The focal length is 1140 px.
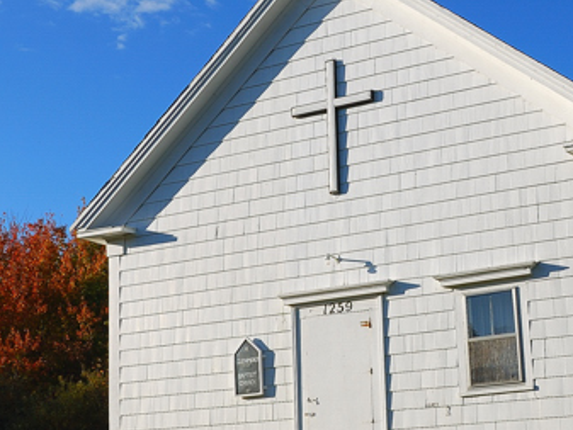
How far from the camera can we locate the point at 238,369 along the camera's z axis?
15975 millimetres

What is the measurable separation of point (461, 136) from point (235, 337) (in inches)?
169

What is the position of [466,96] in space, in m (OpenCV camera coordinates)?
(2.38, -1.57, 15.05)

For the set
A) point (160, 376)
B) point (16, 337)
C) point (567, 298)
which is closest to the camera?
point (567, 298)

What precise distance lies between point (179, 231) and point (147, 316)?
137 cm

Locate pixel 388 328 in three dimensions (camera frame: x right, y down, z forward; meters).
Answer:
(1.35, 1.51, 15.00)

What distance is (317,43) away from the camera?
54.2 feet

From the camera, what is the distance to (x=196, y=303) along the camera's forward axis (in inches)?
655

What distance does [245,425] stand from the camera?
1583 cm

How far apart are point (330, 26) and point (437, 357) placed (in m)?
5.12

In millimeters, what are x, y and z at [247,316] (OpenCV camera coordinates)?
(-557, 1454, 16152)

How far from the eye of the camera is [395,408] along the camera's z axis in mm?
14694

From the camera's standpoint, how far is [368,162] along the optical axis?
15.7 m

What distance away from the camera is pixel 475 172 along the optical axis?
14.8m

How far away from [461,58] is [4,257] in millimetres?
22033

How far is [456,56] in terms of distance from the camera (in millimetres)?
15229

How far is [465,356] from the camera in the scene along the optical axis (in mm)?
14354

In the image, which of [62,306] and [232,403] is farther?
[62,306]

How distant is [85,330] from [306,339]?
15727 mm

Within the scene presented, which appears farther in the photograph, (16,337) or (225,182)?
(16,337)

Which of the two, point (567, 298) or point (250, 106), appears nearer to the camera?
point (567, 298)

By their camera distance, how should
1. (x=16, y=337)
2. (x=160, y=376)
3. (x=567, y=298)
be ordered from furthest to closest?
(x=16, y=337), (x=160, y=376), (x=567, y=298)

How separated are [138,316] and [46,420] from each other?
7.17 metres
